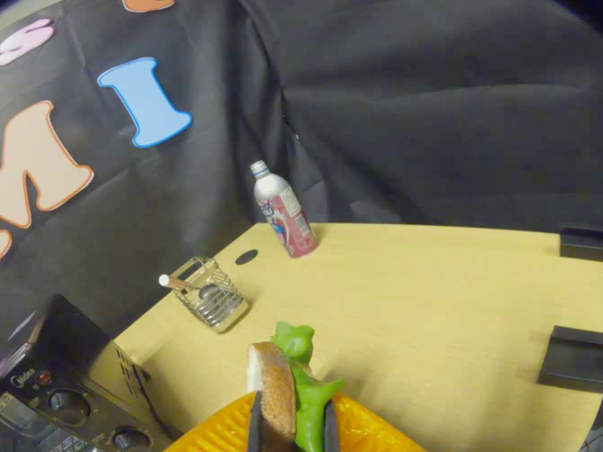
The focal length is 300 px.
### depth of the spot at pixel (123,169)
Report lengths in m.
Approximately 0.623 m

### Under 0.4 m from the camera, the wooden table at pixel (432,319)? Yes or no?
Yes

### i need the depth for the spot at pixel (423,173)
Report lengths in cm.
Approximately 82.0 cm

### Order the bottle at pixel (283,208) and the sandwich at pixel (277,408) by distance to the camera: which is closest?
The sandwich

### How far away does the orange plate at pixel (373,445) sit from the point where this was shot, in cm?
Approximately 7.3 cm

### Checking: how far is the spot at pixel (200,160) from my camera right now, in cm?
Approximately 75.7 cm

